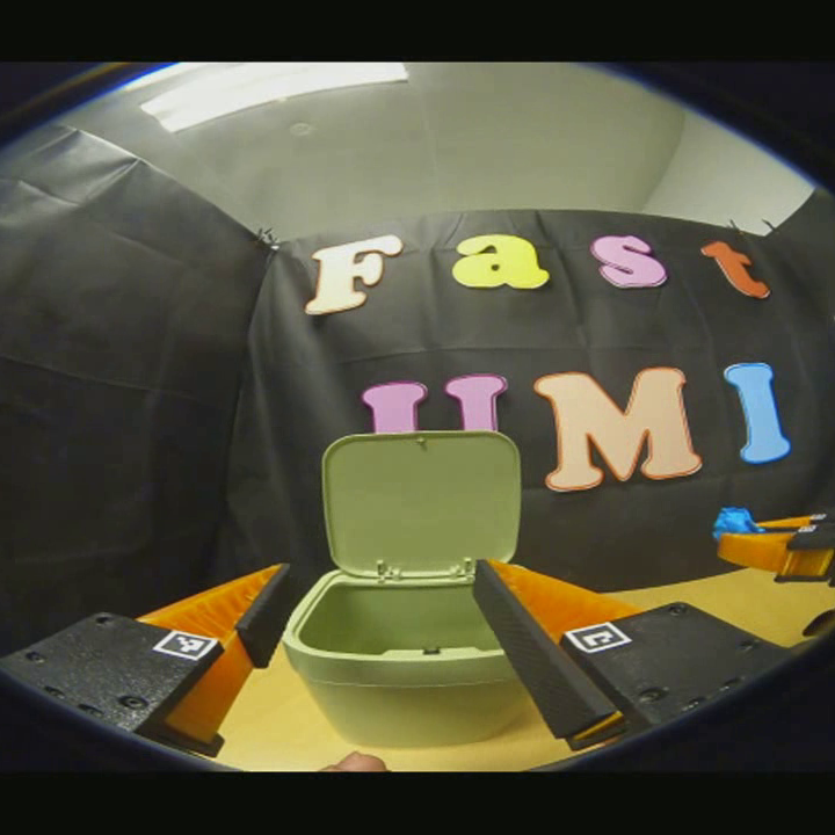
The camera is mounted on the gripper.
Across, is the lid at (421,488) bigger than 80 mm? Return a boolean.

true

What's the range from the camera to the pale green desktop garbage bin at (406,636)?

34.1 cm

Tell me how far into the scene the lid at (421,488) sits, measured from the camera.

34.3 cm

